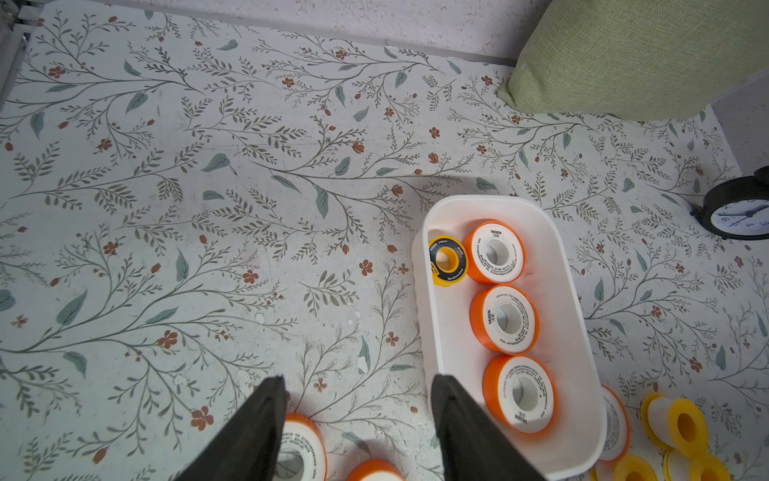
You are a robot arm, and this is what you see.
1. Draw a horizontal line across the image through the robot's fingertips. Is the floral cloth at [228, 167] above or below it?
above
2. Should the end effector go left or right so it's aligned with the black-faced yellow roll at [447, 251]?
right
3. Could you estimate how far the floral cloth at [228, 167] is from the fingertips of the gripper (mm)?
296
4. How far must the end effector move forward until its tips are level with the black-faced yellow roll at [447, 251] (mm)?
218
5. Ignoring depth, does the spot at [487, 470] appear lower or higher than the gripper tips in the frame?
lower
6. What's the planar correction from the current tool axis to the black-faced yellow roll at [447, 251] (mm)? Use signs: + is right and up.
(97, -70)
